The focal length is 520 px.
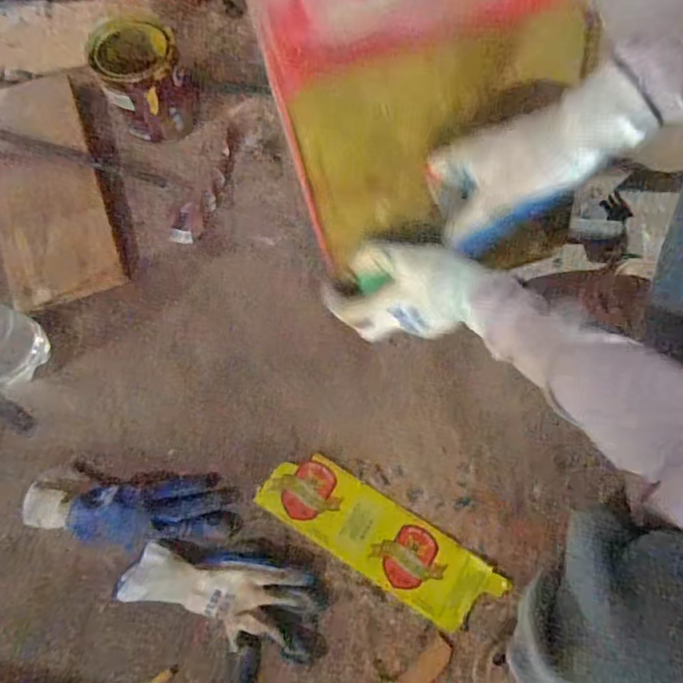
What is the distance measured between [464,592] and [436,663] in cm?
7.3

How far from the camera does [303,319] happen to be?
2.183 feet

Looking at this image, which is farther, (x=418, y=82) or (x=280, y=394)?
(x=280, y=394)

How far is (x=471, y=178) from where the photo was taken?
356 mm

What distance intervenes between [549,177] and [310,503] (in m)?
0.418

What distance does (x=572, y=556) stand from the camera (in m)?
0.263

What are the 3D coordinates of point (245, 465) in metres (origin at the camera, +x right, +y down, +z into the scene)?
(-0.108, 0.140, 0.599)

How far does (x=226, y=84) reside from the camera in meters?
0.813

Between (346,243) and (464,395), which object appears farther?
(464,395)

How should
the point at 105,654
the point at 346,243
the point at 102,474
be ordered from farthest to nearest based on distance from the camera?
the point at 102,474
the point at 105,654
the point at 346,243

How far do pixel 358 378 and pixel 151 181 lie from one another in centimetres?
38.4

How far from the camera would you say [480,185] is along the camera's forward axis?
0.348 m

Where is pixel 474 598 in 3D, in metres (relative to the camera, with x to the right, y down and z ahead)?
(0.139, 0.267, 0.543)

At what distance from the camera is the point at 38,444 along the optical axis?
1.979 ft

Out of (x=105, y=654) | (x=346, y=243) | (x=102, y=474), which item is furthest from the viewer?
(x=102, y=474)

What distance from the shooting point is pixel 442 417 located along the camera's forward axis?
2.017 feet

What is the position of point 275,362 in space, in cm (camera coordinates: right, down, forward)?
(-8.1, 2.5, 64.9)

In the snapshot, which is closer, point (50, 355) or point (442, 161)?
point (442, 161)

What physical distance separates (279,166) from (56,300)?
1.102ft

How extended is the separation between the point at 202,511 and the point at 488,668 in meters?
0.319

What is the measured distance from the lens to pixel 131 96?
2.295 ft

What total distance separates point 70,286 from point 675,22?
71.8 cm

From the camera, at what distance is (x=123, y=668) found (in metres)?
0.526
